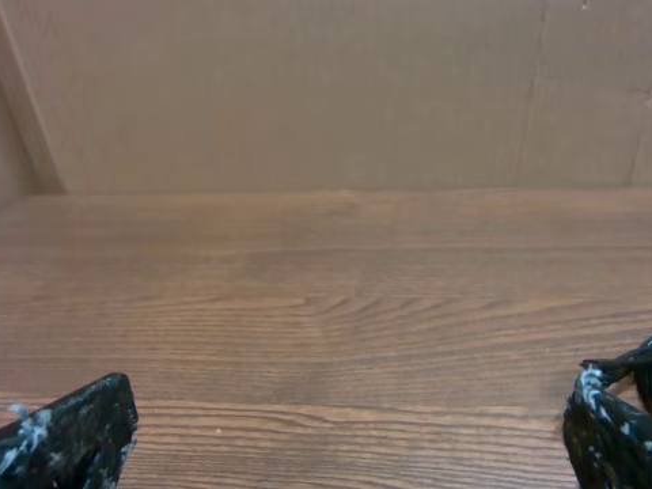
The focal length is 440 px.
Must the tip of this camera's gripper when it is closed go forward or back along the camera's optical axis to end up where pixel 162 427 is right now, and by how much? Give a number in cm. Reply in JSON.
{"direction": "forward", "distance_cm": 20.7}

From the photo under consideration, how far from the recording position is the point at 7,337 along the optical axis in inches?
15.93

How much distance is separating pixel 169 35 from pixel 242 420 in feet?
1.598

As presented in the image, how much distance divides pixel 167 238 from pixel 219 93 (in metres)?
0.205

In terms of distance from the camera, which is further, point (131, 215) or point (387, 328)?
point (131, 215)

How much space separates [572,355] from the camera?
0.318m

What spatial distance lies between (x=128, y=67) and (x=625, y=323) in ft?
2.092

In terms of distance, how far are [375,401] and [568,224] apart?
33.3cm

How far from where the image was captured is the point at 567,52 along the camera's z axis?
1.660 ft

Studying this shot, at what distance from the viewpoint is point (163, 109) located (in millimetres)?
616

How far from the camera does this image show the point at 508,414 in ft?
0.920

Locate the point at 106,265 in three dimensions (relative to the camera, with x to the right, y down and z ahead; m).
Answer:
(-0.239, 0.023, 0.499)

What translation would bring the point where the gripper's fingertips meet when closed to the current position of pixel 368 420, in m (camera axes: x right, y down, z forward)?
(0.023, 0.082, 0.194)

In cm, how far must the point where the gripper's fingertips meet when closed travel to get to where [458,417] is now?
22.0

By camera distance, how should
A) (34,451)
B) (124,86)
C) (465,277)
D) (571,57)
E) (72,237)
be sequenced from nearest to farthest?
1. (34,451)
2. (465,277)
3. (571,57)
4. (72,237)
5. (124,86)

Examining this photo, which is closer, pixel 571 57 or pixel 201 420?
pixel 201 420

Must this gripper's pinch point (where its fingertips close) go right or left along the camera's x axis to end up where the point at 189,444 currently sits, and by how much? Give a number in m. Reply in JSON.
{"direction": "left", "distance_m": 0.093}

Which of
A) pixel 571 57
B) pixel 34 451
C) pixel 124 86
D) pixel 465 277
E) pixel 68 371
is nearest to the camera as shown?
pixel 34 451

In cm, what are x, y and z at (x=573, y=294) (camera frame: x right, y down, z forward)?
(22.2, 4.4, 38.0)

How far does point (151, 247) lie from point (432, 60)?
1.329ft

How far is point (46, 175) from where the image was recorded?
2.285 feet

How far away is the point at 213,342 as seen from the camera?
0.371 meters

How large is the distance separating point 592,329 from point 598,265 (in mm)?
101

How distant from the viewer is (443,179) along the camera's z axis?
60.3cm

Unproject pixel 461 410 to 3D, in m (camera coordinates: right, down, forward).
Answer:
(0.090, 0.111, 0.288)

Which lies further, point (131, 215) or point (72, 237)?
point (131, 215)

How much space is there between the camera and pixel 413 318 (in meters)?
0.373
